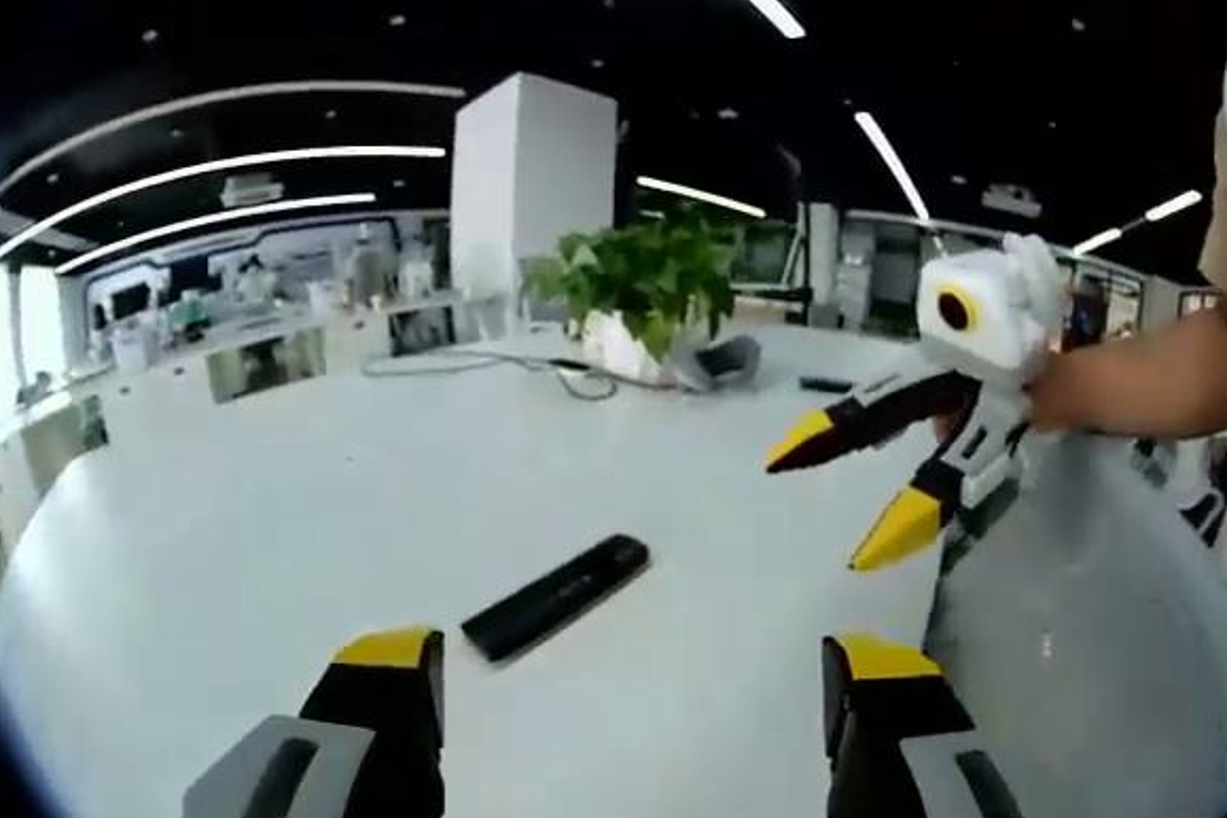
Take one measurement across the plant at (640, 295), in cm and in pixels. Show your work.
Real span ≈ 23.7 cm
Edge pixels: (625, 227), (654, 358)
Span in the image = sqrt((654 - 625)^2 + (358 - 227)^2) = 134 px
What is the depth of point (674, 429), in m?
0.59
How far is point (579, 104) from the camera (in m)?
2.80
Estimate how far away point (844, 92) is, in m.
2.73
